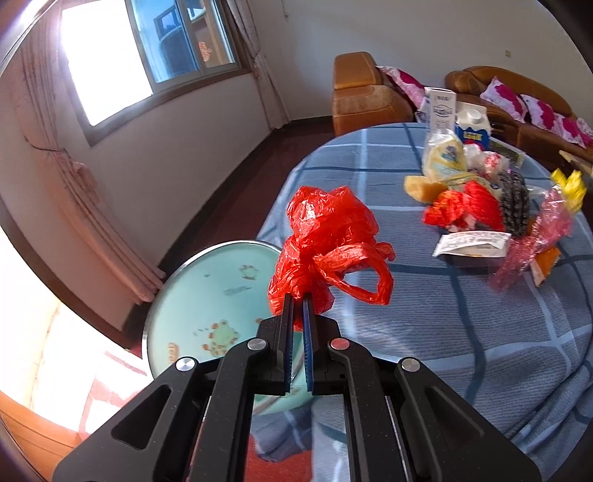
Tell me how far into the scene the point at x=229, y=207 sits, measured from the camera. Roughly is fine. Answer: 1.60 m or so.
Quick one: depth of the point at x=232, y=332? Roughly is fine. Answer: I'd say 0.38 m.
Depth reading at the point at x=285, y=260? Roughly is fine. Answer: Roughly 0.12 m from the viewpoint.
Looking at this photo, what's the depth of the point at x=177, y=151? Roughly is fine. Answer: Estimated at 1.21 m.
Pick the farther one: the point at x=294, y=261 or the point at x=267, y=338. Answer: The point at x=294, y=261, it's more distant.
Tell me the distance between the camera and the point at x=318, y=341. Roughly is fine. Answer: 0.08 m, roughly.
